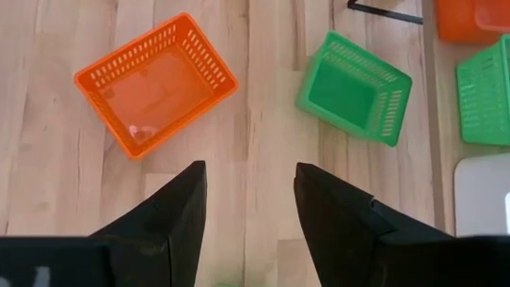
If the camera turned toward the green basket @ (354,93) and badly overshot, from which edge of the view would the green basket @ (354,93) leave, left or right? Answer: left
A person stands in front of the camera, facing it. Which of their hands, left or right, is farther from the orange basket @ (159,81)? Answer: left
